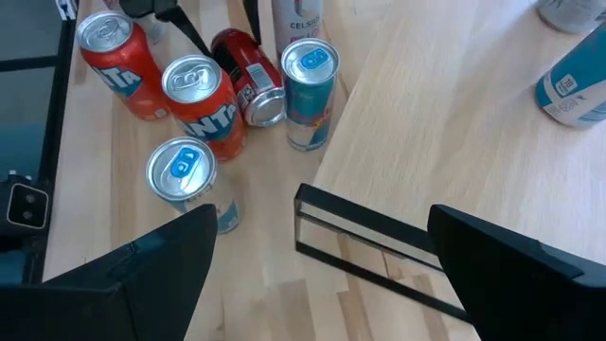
Suppose the image is cut down the middle and the two halves trade places. Would the red can located at (x=112, y=42) then sit in the left-hand half?
Answer: no
If a visual-servo error is the red can located at (x=112, y=42)'s pixel position minus the slim blue-and-silver can located at (x=310, y=56)'s, does the x part of that error point left or right?
Answer: left
After swapping the blue-topped can located at (x=571, y=86) with the slim blue-and-silver can located at (x=310, y=56), is the slim blue-and-silver can located at (x=310, y=56) on the right or left side of the blue-topped can located at (x=571, y=86), as seen by the camera?
Answer: right
Swiping the blue-topped can located at (x=571, y=86) toward the gripper: right or left, from the camera's view?
Answer: left
